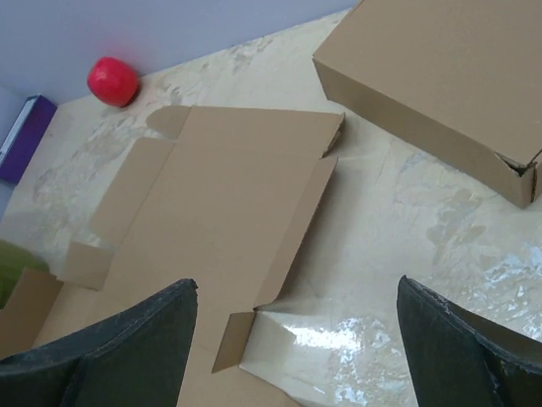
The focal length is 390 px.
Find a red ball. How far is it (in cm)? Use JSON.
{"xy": [114, 83], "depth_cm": 63.4}
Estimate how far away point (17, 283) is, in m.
0.545
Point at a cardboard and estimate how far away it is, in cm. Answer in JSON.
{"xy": [490, 81], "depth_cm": 31.3}
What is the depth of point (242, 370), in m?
0.389
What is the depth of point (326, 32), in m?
0.515
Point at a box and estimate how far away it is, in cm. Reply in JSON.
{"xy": [213, 205], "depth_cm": 49.4}
